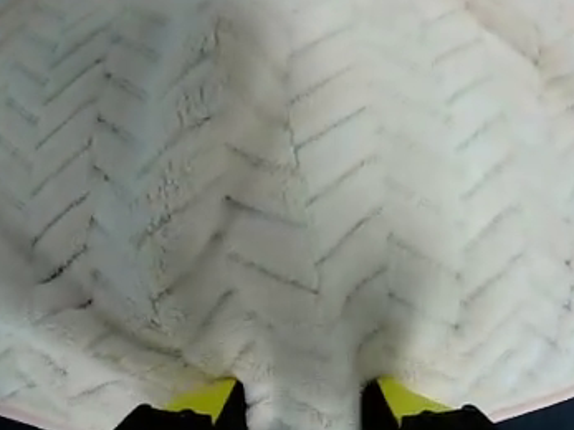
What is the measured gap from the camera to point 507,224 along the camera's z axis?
0.348 feet

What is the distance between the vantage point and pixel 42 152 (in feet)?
0.345

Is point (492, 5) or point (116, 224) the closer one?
point (116, 224)

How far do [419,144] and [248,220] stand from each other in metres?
0.060

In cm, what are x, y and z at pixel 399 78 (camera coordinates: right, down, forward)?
(3.7, -4.7, 10.8)

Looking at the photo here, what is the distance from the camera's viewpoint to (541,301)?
0.335 ft

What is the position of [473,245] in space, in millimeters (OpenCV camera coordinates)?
(62, 9, 104)

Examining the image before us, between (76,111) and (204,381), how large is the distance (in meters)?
0.104

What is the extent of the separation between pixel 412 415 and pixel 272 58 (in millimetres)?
114

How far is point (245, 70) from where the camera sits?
0.108m

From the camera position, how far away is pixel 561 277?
0.340 ft

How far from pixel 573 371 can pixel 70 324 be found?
0.195 metres

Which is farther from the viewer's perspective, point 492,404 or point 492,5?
point 492,5

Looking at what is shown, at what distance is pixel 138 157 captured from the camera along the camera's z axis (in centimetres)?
10.4

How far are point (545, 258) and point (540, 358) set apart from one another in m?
0.039

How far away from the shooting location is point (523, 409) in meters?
0.096

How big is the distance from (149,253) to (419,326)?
0.087 m

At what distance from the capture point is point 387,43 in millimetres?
111

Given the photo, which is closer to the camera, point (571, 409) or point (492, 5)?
point (571, 409)

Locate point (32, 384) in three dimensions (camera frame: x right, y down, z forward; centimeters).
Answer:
(-9.8, 5.8, 9.3)

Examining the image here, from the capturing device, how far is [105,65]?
11.0 cm
